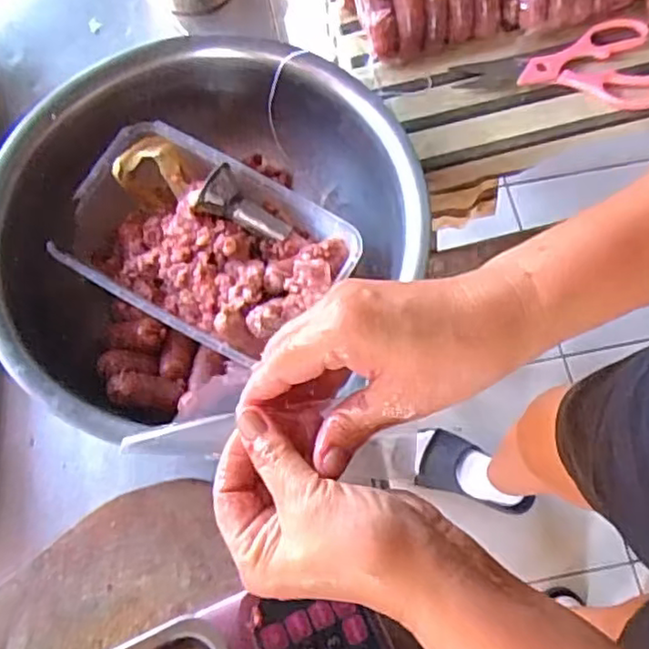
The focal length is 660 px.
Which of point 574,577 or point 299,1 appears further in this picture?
point 299,1

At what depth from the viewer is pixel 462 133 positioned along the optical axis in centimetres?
64.0

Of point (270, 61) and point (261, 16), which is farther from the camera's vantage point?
point (261, 16)

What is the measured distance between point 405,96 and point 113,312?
35.5 centimetres

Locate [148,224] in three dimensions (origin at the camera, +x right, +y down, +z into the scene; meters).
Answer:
(-0.167, -0.095, 0.628)

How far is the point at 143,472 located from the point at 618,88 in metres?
0.577

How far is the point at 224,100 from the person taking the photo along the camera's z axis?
650mm

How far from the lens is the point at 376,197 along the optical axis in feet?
2.050

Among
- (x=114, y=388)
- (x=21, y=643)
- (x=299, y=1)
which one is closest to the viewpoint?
(x=21, y=643)

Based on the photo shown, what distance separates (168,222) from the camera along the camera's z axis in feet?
2.001

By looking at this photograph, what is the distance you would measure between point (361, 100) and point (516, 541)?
2.854ft

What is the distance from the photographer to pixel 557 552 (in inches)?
45.62

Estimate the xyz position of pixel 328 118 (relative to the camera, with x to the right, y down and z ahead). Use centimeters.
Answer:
(0.3, -19.2, 62.1)

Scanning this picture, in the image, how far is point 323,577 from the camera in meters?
0.288

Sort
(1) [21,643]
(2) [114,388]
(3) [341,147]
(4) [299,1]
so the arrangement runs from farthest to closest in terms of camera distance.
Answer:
(4) [299,1] → (3) [341,147] → (2) [114,388] → (1) [21,643]

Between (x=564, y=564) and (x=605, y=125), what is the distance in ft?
2.653

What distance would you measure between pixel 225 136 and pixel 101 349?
0.812 ft

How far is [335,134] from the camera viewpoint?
0.624 meters

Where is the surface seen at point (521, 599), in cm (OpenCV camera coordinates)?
(8.7, 12.1, 29.1)

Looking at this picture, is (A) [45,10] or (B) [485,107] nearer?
(B) [485,107]

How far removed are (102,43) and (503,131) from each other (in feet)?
1.535

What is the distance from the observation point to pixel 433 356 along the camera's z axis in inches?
11.62

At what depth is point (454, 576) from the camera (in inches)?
11.00
